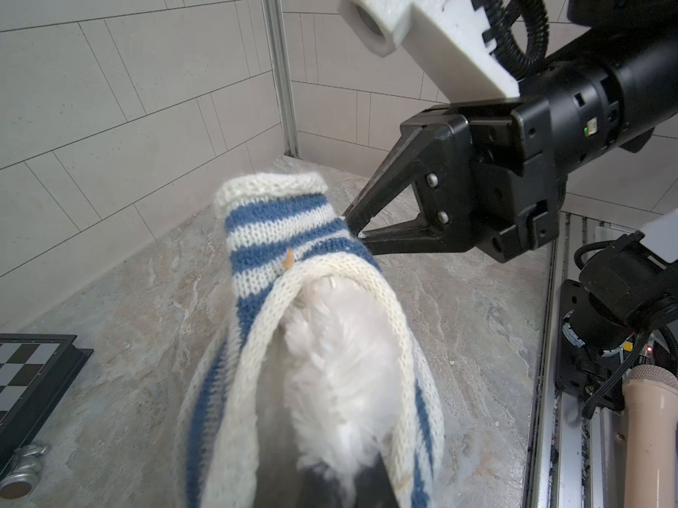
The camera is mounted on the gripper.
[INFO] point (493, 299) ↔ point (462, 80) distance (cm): 40.7
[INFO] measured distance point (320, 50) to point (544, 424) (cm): 80.9
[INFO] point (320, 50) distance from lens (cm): 71.1
